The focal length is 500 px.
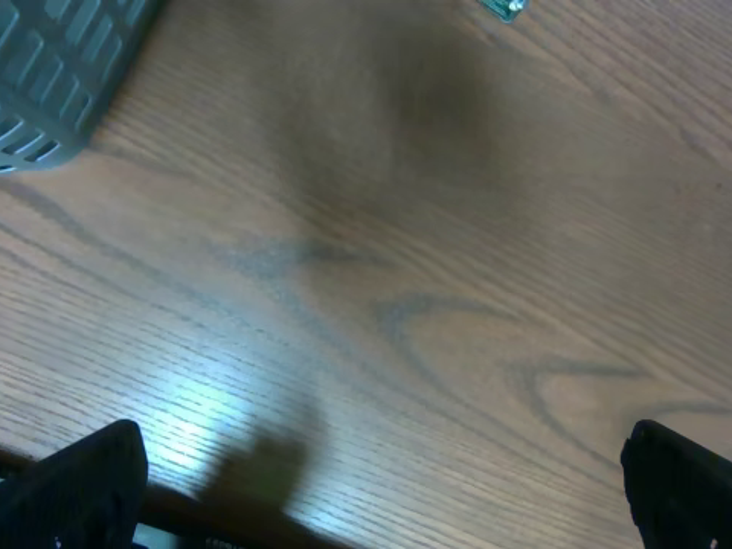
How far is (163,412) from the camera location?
1.029 feet

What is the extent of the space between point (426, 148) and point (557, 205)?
0.110 m

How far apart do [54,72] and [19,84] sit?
1.10 inches

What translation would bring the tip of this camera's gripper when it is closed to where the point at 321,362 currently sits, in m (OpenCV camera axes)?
(-0.031, 0.025, 0.238)

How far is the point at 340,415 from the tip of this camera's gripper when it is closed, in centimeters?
24.7

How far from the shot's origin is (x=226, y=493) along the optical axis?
319 mm

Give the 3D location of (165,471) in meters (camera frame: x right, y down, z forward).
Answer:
(-0.126, 0.124, 0.312)

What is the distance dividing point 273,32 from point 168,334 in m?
0.212

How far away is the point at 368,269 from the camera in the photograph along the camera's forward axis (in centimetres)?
34.1

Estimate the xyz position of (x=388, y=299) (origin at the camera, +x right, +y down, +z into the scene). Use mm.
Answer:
(16, 17, 343)

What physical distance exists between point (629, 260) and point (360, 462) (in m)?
0.254

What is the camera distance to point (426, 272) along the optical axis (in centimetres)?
34.9

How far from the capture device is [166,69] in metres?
0.323

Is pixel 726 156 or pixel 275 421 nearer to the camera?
pixel 275 421

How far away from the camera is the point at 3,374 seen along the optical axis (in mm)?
299

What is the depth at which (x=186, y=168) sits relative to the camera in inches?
12.69

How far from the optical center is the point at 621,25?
38.6 cm

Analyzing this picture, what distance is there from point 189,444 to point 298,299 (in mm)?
114

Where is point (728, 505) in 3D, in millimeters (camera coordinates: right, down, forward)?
(50, 32, 66)

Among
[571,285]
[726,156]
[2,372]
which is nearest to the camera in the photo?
[2,372]

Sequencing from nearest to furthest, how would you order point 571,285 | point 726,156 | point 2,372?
1. point 2,372
2. point 571,285
3. point 726,156

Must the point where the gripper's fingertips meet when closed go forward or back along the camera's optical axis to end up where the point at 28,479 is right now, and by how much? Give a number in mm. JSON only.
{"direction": "back", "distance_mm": 25}

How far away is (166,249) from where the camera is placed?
0.318 meters

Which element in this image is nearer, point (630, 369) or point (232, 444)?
point (232, 444)

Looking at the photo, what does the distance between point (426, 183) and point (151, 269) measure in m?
0.192

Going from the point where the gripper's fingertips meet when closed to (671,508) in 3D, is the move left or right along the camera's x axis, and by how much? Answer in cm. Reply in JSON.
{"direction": "right", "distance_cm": 4.9}
